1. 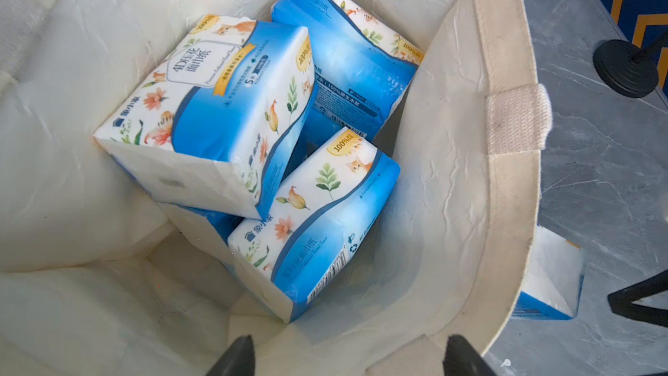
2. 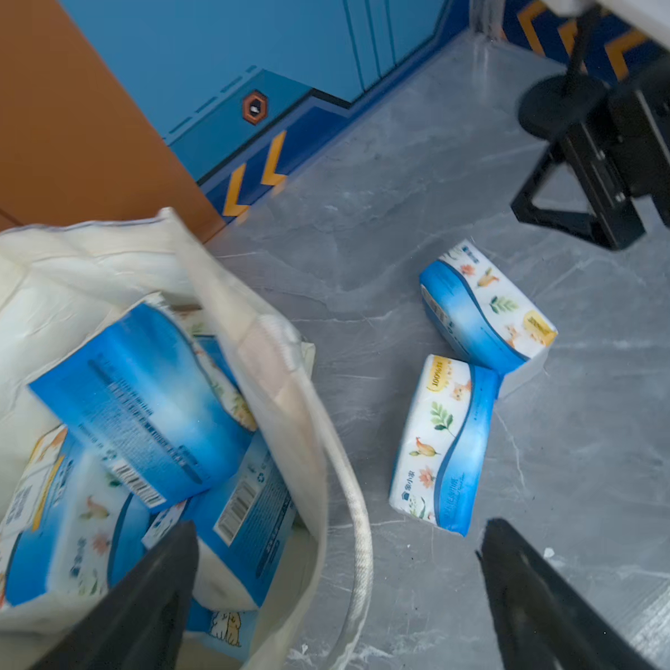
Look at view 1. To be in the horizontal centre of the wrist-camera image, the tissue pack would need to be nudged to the right.
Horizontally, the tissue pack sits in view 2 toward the right.
